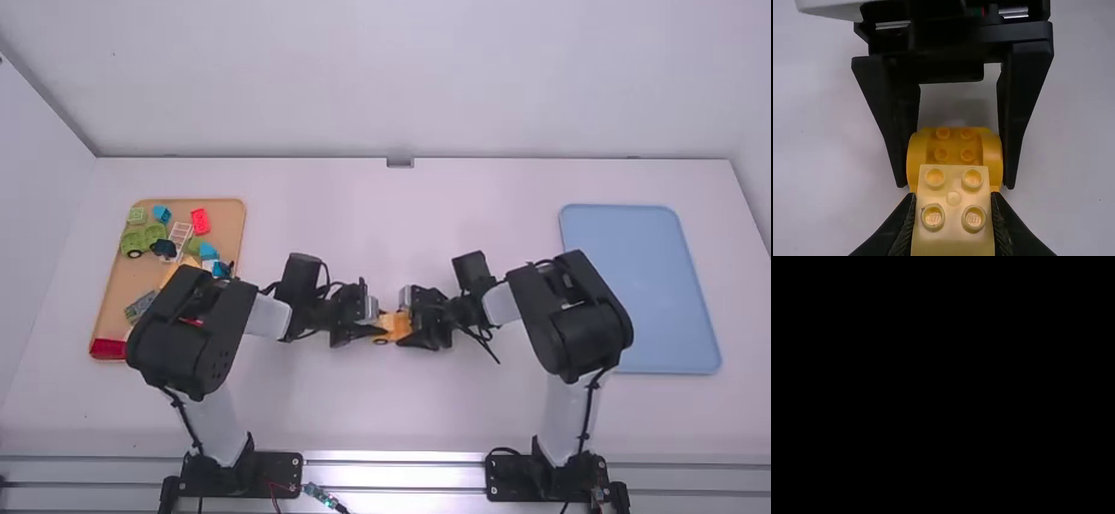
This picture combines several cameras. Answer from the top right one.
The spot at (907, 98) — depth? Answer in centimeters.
around 13.5 centimeters
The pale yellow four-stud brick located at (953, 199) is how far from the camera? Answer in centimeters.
around 9.1 centimeters
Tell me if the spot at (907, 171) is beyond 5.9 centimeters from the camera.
yes
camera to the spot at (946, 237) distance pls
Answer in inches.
around 3.3 inches
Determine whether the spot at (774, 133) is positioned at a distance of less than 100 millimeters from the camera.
no
